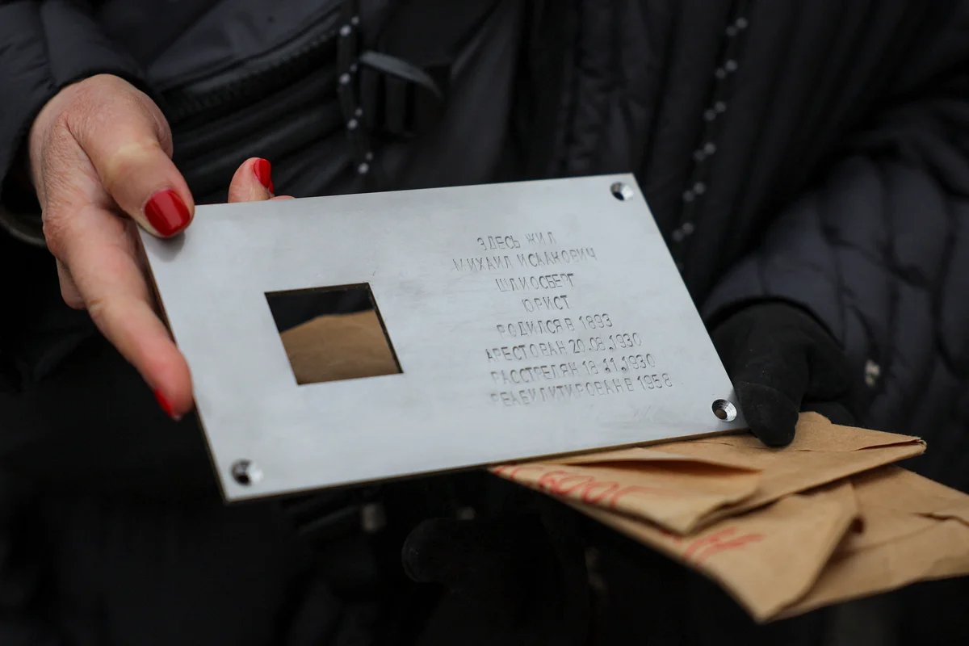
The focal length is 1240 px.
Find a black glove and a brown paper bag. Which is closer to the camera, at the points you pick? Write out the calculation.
Black glove: pixel (782, 369), depth ≈ 47.2 cm
Brown paper bag: pixel (713, 471), depth ≈ 41.2 cm
Compare the depths: 41.2 < 47.2
Answer: brown paper bag
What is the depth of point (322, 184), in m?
0.55
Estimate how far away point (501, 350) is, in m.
0.44
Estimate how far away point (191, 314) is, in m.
0.41
